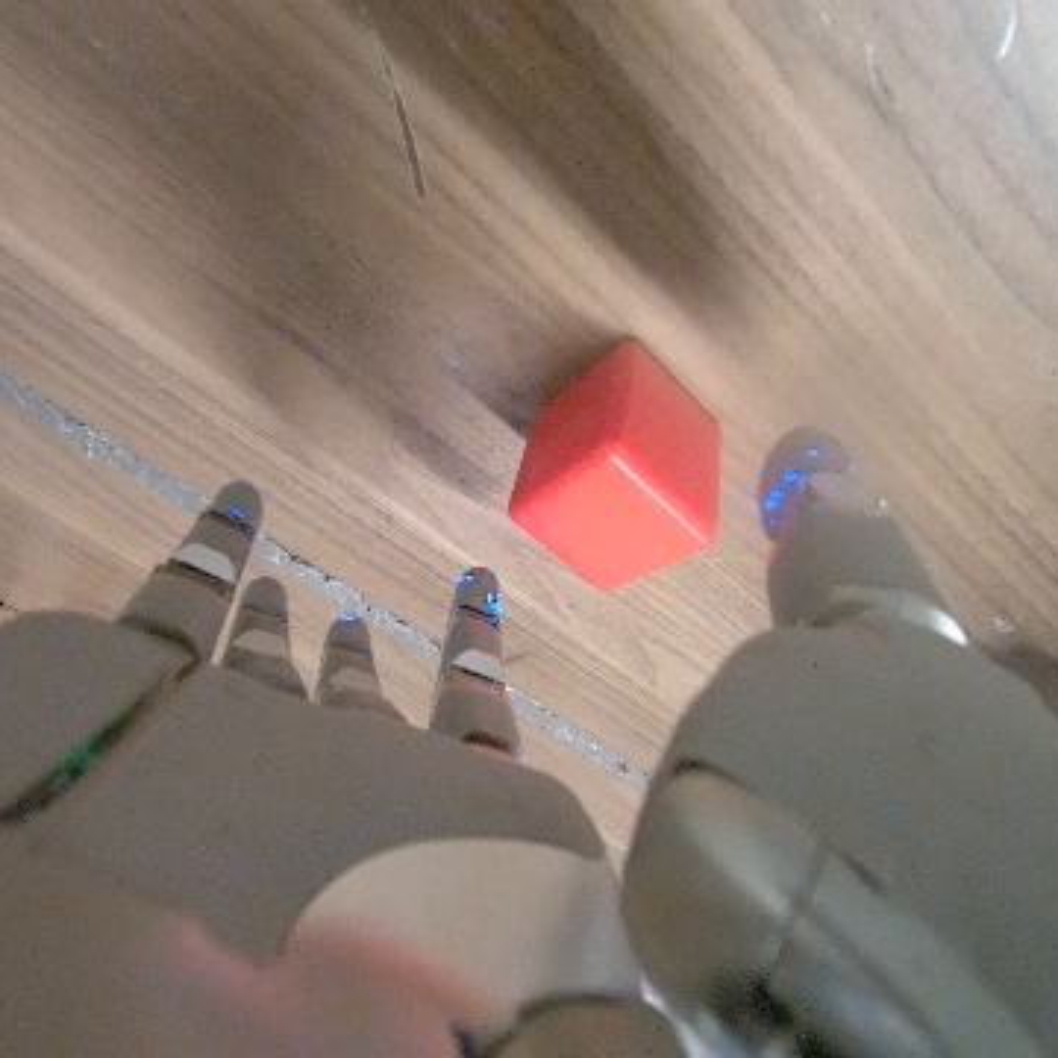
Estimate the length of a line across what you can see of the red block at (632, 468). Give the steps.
Actual size ≈ 5.6 cm
Endpoints: (549, 547), (701, 404)
Size in the image = √((701 − 549)² + (547 − 404)²) = 209 px
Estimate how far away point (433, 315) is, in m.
0.188
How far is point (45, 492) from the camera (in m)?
0.326
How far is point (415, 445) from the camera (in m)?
0.230
